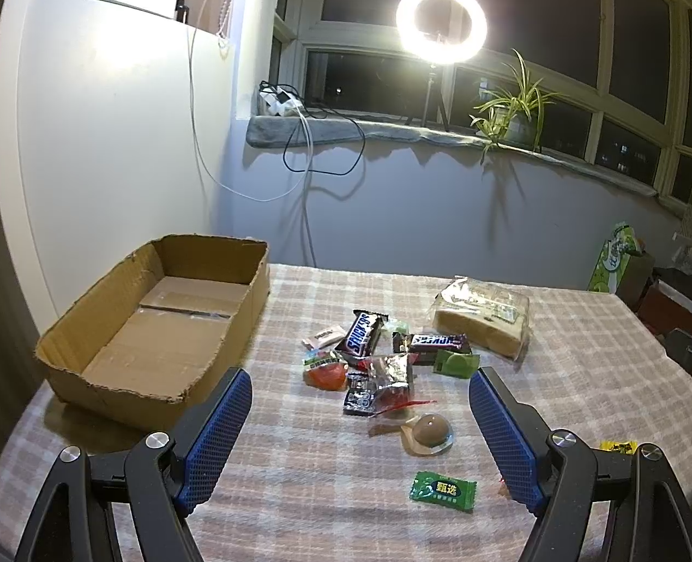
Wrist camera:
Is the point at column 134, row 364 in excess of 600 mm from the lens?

no

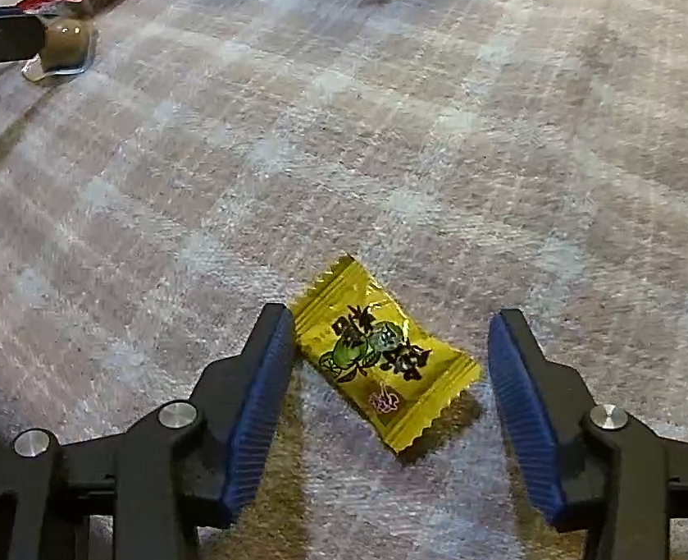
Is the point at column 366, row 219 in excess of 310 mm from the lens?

no

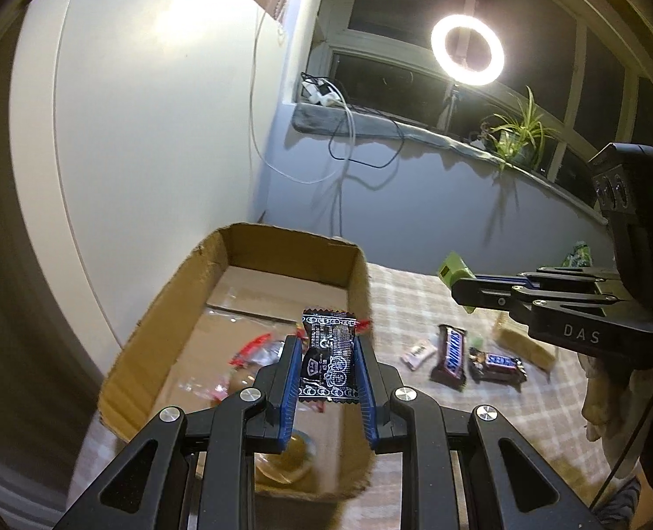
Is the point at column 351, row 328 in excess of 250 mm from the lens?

no

